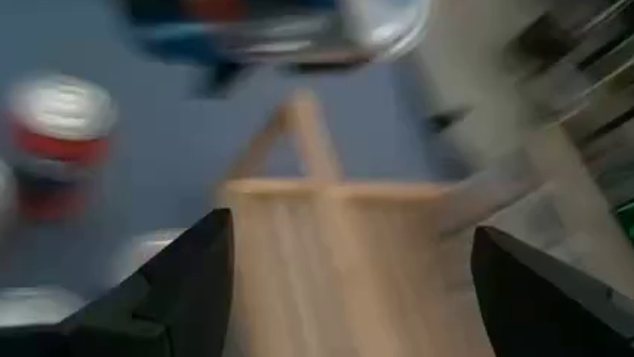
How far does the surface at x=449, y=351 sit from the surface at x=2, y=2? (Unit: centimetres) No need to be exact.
61
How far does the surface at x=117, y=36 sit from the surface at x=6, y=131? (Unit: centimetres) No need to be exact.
17
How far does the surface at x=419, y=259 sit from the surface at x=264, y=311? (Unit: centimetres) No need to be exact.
24
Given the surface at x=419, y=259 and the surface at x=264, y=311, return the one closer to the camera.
surface at x=264, y=311
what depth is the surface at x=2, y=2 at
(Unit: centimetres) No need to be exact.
47
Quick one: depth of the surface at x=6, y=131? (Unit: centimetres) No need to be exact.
41
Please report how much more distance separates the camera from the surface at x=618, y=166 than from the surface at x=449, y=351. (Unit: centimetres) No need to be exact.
218
